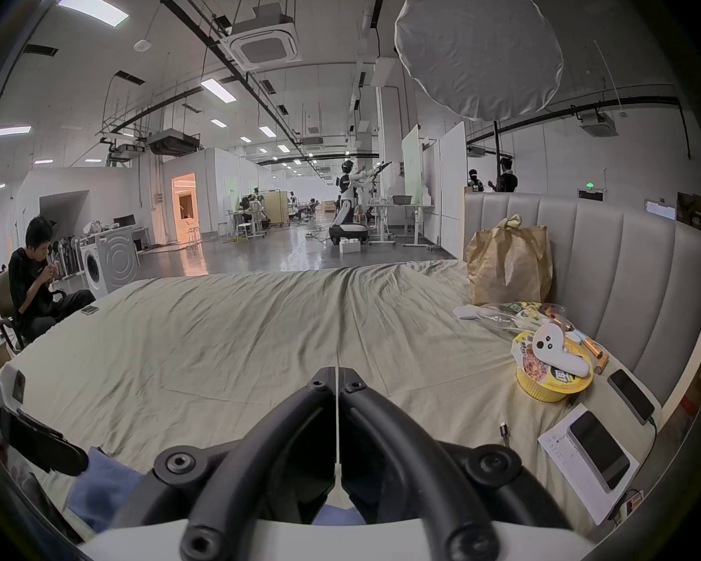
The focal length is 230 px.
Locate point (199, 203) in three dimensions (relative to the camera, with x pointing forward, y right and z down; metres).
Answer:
(5.757, -4.723, -2.387)

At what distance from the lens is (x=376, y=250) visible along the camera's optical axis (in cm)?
360.1

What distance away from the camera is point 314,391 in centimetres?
8.5

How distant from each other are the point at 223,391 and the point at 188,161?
7975 millimetres

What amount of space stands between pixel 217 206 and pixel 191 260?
9.304 feet

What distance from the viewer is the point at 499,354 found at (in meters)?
0.410

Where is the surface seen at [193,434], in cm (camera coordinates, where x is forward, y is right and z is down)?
(23.9, -23.7, 24.2)

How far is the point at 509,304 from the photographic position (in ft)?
1.588

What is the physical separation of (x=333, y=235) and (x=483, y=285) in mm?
3587

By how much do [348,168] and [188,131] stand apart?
570.0cm

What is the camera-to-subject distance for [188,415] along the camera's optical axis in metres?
0.270

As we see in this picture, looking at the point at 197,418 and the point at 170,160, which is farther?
the point at 170,160

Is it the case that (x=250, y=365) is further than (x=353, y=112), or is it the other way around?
(x=353, y=112)

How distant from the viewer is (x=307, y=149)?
6.703 m

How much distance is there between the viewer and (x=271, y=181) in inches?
268.19

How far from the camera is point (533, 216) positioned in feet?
1.869

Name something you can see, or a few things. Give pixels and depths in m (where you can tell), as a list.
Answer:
- bowl [550, 376]
- grey padded headboard [616, 264]
- sheet [224, 340]: 0.493 m
- shirt [100, 493]
- bag [507, 267]: 0.545 m

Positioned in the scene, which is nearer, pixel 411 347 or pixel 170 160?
pixel 411 347
